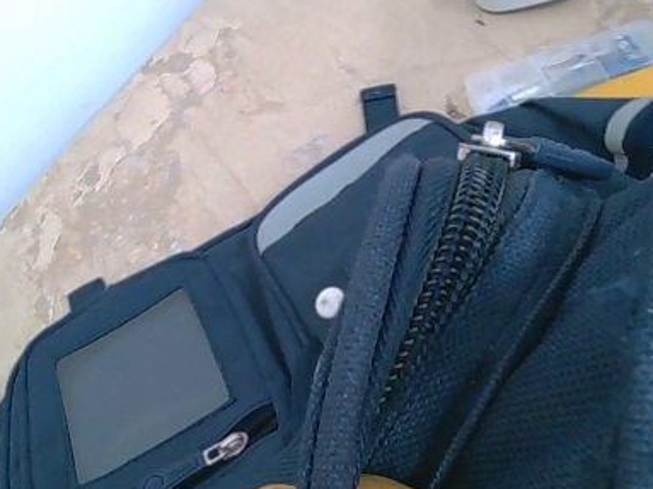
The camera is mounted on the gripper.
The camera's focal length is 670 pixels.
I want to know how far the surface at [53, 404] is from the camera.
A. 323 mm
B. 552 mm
A
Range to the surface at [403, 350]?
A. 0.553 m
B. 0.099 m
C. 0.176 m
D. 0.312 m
B
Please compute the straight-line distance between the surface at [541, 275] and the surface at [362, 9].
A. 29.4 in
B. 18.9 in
B
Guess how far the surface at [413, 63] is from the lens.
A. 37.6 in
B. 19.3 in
B
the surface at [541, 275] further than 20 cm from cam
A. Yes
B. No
B
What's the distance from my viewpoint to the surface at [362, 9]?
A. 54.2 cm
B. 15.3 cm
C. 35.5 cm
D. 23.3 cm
A
